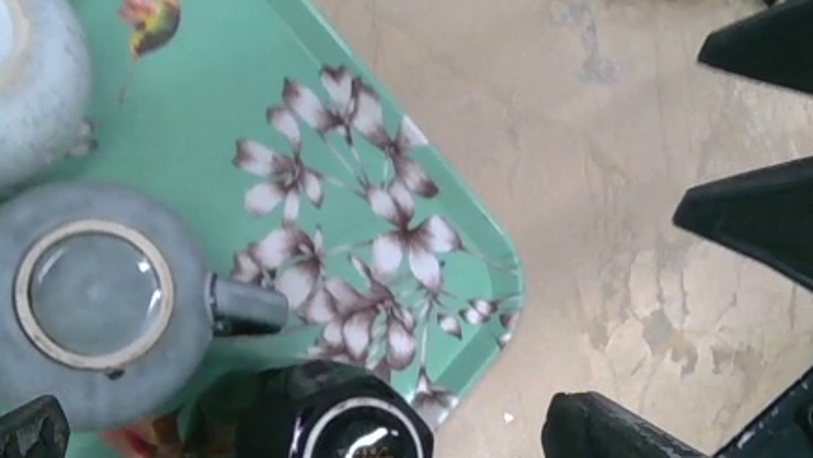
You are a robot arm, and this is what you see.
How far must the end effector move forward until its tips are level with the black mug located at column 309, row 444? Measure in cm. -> 6.1 cm.
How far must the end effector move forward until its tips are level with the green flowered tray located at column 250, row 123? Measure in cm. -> 24.8 cm.
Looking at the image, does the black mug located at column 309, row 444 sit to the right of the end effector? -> nope
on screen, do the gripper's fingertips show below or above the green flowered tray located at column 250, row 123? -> The gripper's fingertips appear below the green flowered tray located at column 250, row 123 in the picture.
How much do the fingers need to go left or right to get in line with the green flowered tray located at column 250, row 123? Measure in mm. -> Approximately 49 mm to the left.
